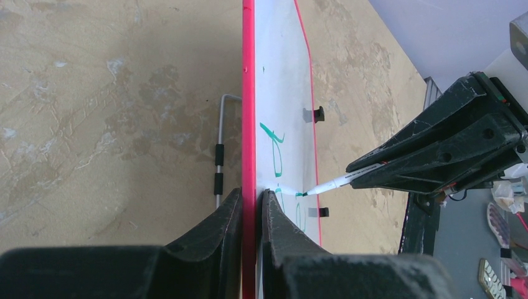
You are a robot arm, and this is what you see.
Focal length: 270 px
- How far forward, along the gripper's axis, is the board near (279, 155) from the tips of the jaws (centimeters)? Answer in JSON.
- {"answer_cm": 4.2}
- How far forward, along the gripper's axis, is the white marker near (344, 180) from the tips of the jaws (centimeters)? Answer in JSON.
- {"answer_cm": 6.7}
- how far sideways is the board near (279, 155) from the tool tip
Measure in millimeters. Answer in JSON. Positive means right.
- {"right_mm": 16}
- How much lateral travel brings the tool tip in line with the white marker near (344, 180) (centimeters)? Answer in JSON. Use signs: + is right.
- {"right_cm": 8.0}
